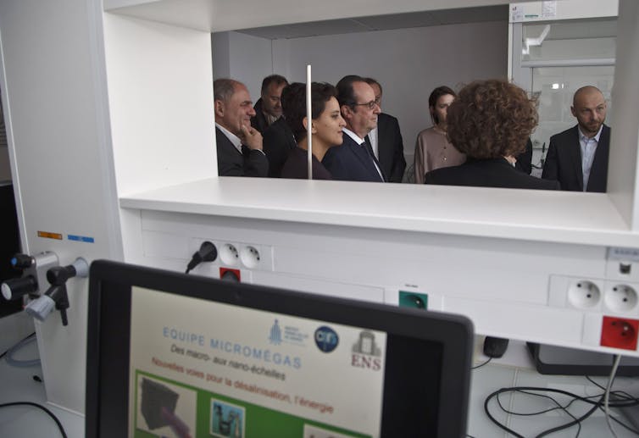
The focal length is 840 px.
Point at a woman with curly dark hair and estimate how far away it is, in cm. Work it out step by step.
Position in the image: (490, 136)
Opposite edges: (485, 185), (495, 79)
Span in pixels = √((495 - 485)² + (185 - 79)²) = 106 px
Actual span ≈ 36.9 cm
Distance from the camera = focal length × actual span / span in pixels = 840 × 36.9 / 106 = 292.4 cm
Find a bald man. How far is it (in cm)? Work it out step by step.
Position in the image: (581, 146)
Opposite edges: (572, 191), (594, 86)
Span in pixels = √((594 - 572)² + (191 - 86)²) = 107 px
Actual span ≈ 56.5 cm
Distance from the camera = focal length × actual span / span in pixels = 840 × 56.5 / 107 = 443.6 cm
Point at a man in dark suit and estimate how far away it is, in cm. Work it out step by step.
Position in the image: (355, 134)
Opposite edges: (354, 180), (357, 76)
Span in pixels = √((357 - 354)² + (180 - 76)²) = 104 px
Actual span ≈ 48.9 cm
Distance from the camera = focal length × actual span / span in pixels = 840 × 48.9 / 104 = 395.0 cm
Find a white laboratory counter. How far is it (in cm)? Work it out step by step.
Position in the image: (403, 207)
Opposite edges: (119, 198), (636, 236)
Span in pixels = √((636 - 119)² + (236 - 198)²) = 518 px
Actual span ≈ 118.8 cm
Distance from the camera = focal length × actual span / span in pixels = 840 × 118.8 / 518 = 192.6 cm
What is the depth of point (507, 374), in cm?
228.3
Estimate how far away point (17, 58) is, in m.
2.11
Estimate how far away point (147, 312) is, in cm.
165.0
